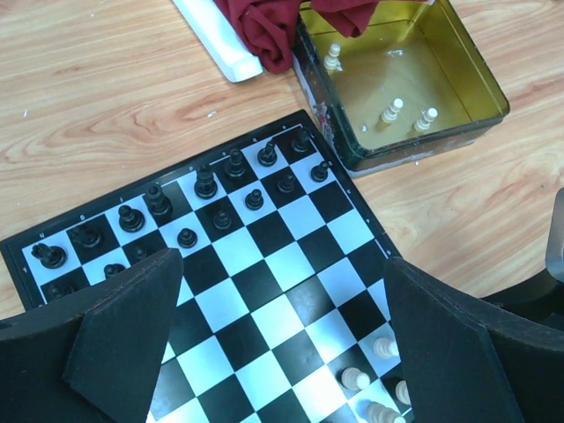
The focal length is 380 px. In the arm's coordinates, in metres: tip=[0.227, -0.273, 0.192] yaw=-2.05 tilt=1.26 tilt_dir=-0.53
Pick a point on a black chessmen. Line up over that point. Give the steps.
Black chessmen: pixel (52, 255)
Going straight down, the gripper lands at: (249, 315)
Offset right in the image: about -0.146 m
Offset up in the image: about 0.034 m
Image right, in the arm's axes = (cos(yaw), sin(yaw)) = (cos(-2.05), sin(-2.05)) = (-0.461, -0.887)
Image up, in the arm's axes = (-sin(yaw), cos(yaw)) = (0.887, -0.461)
Move = offset right * image right + offset up * image up = -0.146 * (-0.461, -0.887) + 0.034 * (0.887, -0.461) = (0.097, 0.114) m
Target = tip + move = (0.227, -0.273) + (0.097, 0.114) = (0.324, -0.159) m
Distance to move = sqrt(0.097^2 + 0.114^2) = 0.150 m
Lined up to begin with (within 0.02 m)? 0.150 >= 0.02, so no
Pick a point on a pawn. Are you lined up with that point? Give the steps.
Pawn: pixel (355, 379)
Going straight down, the gripper lands at: (249, 315)
Offset right in the image: about 0.083 m
Offset up in the image: about -0.045 m
Image right, in the arm's axes = (cos(yaw), sin(yaw)) = (cos(-2.05), sin(-2.05)) = (-0.461, -0.887)
Image up, in the arm's axes = (-sin(yaw), cos(yaw)) = (0.887, -0.461)
Move = offset right * image right + offset up * image up = 0.083 * (-0.461, -0.887) + (-0.045) * (0.887, -0.461) = (-0.078, -0.053) m
Target = tip + move = (0.227, -0.273) + (-0.078, -0.053) = (0.149, -0.326) m
Distance to move = sqrt((-0.078)^2 + (-0.053)^2) = 0.094 m
Lined up (within 0.02 m)? 0.094 >= 0.02, so no
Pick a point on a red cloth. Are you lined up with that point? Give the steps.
Red cloth: pixel (262, 19)
Going straight down, the gripper lands at: (249, 315)
Offset right in the image: about -0.007 m (measured in the arm's xy plane; from this camera angle, the point appears right of the landing spot)
Offset up in the image: about 0.250 m
Image right, in the arm's axes = (cos(yaw), sin(yaw)) = (cos(-2.05), sin(-2.05)) = (-0.461, -0.887)
Image up, in the arm's axes = (-sin(yaw), cos(yaw)) = (0.887, -0.461)
Move = offset right * image right + offset up * image up = -0.007 * (-0.461, -0.887) + 0.250 * (0.887, -0.461) = (0.225, -0.109) m
Target = tip + move = (0.227, -0.273) + (0.225, -0.109) = (0.452, -0.382) m
Distance to move = sqrt(0.225^2 + (-0.109)^2) = 0.250 m
Lined up (within 0.02 m)? 0.250 >= 0.02, so no
